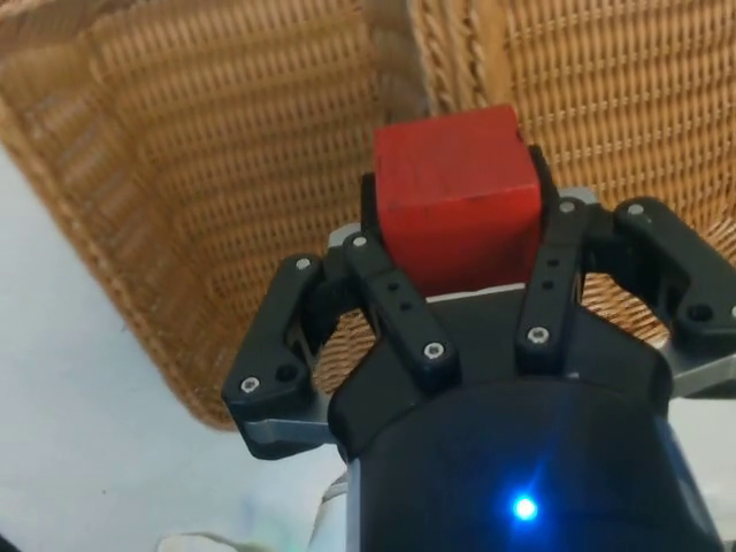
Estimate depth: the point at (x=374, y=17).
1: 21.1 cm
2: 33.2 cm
2
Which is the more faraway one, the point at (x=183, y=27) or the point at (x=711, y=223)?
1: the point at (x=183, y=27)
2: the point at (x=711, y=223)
2
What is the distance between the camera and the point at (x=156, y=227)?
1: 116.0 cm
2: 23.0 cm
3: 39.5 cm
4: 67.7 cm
3
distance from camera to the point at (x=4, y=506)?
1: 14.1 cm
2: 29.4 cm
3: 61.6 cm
3
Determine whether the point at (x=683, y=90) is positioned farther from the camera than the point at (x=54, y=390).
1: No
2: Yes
1
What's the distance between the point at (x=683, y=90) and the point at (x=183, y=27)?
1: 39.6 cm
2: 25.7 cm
2
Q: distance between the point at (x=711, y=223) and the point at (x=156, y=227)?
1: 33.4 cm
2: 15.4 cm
1
